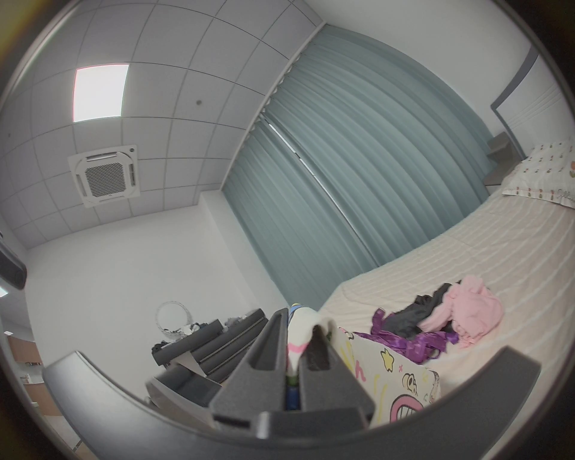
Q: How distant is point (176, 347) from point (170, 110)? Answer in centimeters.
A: 271.6 cm.
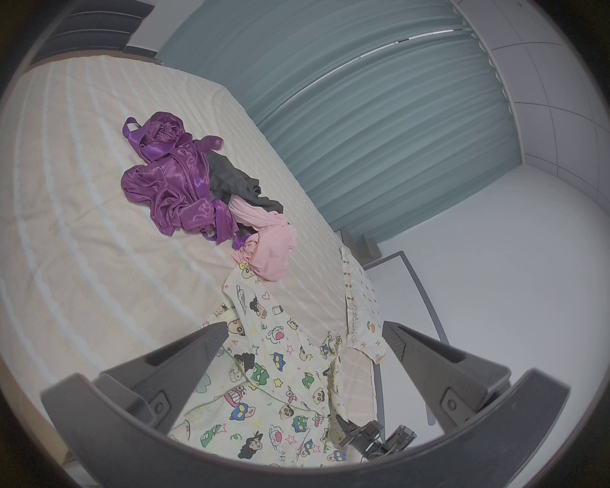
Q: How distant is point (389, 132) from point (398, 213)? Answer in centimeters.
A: 78.2 cm.
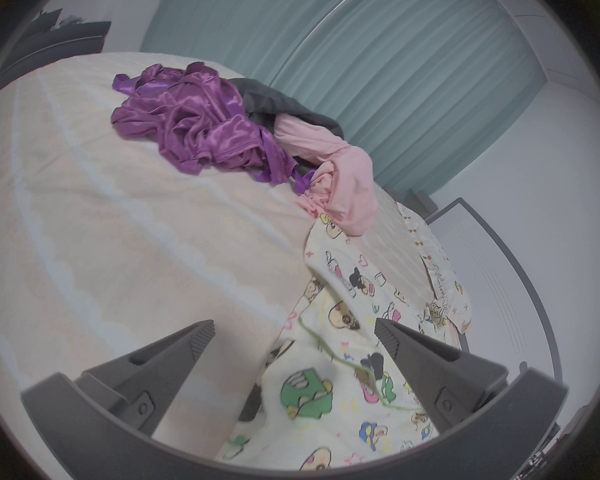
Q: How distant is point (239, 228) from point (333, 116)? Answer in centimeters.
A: 137.4 cm.
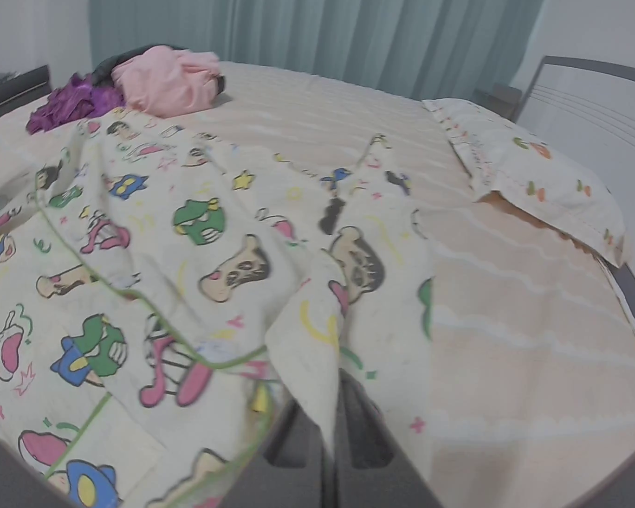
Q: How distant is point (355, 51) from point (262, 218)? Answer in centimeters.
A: 142.6 cm.
